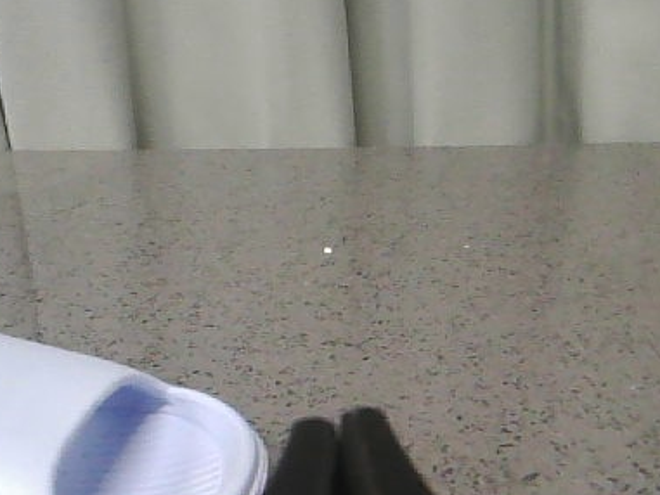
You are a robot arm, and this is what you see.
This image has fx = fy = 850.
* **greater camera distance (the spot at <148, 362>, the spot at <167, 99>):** spot at <167, 99>
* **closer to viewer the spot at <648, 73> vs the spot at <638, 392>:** spot at <638, 392>
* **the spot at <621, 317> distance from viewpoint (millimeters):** 362
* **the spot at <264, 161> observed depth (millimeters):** 604
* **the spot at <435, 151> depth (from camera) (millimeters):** 616
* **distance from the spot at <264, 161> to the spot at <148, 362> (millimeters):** 286
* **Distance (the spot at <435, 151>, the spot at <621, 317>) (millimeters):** 277
